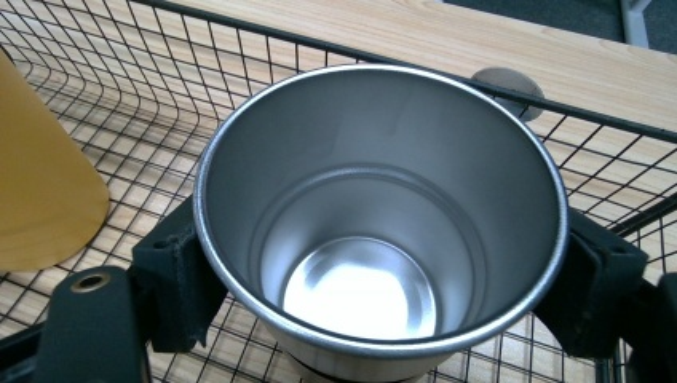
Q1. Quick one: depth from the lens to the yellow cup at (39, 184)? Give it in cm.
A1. Approximately 12.6 cm.

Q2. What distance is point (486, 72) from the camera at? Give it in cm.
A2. Approximately 23.6 cm.

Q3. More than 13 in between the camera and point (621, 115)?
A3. No.

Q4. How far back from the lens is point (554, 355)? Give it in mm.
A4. Approximately 149 mm.

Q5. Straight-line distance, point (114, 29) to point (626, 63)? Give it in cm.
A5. Approximately 36.8 cm.

